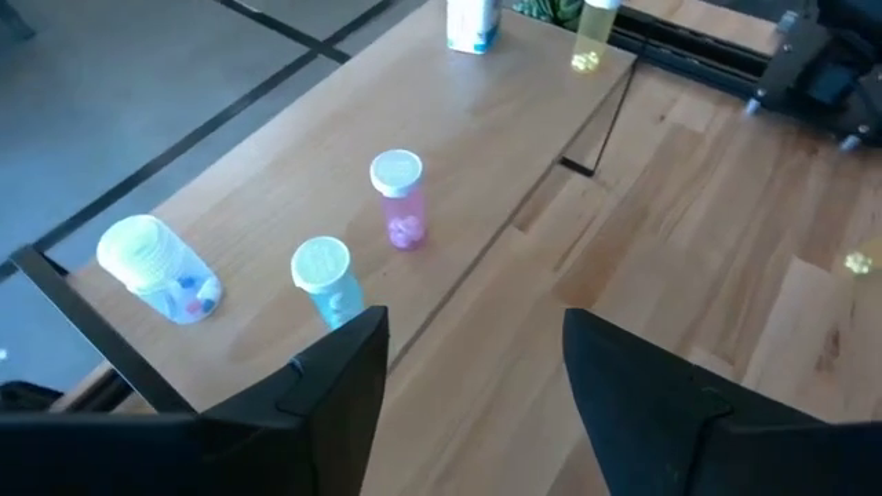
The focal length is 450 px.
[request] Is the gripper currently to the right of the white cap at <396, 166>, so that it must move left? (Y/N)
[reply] Y
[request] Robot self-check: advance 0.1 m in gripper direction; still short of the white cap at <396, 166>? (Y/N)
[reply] Y
